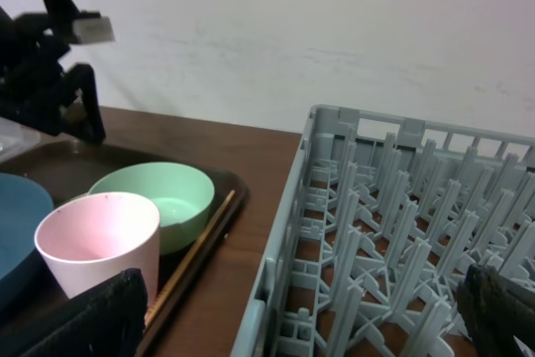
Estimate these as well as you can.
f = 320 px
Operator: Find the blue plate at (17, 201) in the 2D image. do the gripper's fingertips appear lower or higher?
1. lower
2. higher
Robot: 1. lower
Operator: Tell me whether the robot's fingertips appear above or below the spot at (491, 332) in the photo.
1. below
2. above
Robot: 2. above
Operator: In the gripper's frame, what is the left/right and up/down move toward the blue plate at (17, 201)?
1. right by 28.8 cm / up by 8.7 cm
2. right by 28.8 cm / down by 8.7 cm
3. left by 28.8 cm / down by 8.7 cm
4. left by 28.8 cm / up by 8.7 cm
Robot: 3. left by 28.8 cm / down by 8.7 cm
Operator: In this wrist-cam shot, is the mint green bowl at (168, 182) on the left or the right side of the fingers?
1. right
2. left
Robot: 2. left
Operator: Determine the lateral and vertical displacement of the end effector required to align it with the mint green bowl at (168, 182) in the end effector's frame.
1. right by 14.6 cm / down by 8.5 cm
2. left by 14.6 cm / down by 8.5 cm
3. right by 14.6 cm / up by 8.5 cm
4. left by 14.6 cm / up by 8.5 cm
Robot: 2. left by 14.6 cm / down by 8.5 cm
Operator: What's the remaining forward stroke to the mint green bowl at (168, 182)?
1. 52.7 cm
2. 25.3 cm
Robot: 2. 25.3 cm
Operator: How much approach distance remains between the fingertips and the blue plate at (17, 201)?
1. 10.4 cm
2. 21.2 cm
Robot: 2. 21.2 cm
